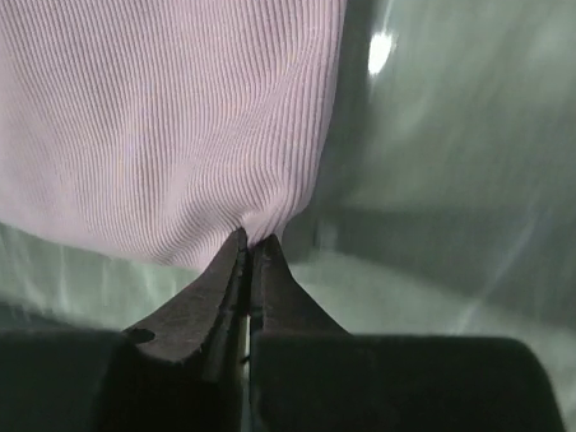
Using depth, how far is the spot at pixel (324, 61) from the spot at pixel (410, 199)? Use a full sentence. The straight-line distance between the spot at pixel (324, 61) and the spot at pixel (410, 199) is 0.044 metres.
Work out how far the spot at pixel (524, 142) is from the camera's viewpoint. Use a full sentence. Looking through the camera, the spot at pixel (524, 142) is about 0.116 metres away.
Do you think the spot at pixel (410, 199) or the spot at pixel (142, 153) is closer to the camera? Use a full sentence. In the depth comparison of the spot at pixel (410, 199) and the spot at pixel (142, 153), the closer one is the spot at pixel (410, 199).
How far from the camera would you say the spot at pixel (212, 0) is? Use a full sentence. The camera sees the spot at pixel (212, 0) at a depth of 0.126 metres.
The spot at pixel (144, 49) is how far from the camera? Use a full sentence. In this image, the depth of the spot at pixel (144, 49) is roughly 0.144 metres.
